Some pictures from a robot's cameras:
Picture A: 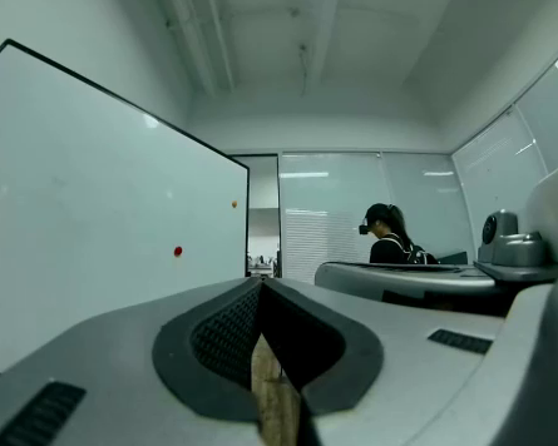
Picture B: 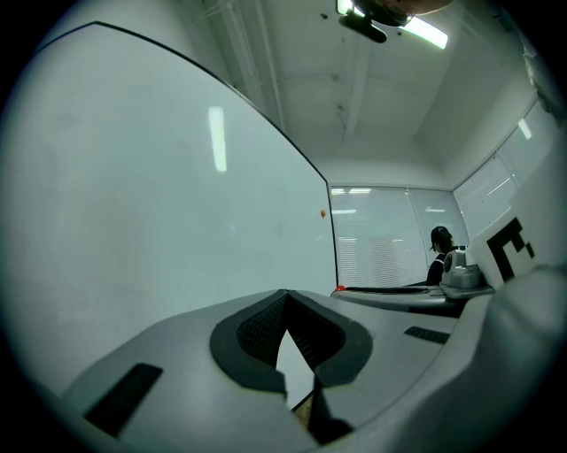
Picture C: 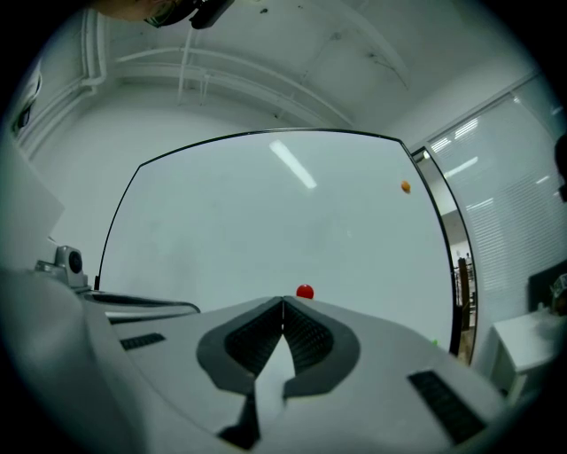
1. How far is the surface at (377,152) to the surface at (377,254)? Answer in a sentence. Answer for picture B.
That's roughly 175 cm.
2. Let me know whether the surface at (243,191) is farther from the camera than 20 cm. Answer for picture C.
Yes
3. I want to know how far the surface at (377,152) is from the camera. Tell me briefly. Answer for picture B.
About 189 cm from the camera.
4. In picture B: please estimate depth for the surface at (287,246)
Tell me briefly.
Looks like 32 cm.
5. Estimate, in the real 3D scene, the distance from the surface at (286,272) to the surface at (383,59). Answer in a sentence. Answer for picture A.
They're about 312 cm apart.
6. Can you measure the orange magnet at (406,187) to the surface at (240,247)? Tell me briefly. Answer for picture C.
44 cm
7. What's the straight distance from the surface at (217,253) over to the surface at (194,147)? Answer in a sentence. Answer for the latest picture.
My estimate is 44 cm.
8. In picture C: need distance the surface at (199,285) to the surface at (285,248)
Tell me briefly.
Around 19 cm.
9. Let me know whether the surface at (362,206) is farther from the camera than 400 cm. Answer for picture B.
No
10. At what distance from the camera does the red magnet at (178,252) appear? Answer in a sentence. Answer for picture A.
I'd say 63 cm.
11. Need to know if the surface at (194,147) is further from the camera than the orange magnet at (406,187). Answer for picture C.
Yes
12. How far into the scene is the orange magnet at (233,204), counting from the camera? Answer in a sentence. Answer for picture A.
The camera is 91 cm from the orange magnet at (233,204).
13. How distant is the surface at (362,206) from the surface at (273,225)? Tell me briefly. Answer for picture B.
Somewhere around 179 cm.
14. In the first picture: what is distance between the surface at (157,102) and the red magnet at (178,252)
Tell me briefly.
~180 cm
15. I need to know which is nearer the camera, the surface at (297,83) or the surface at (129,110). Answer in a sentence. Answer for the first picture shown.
Pretty sure it's the surface at (129,110).
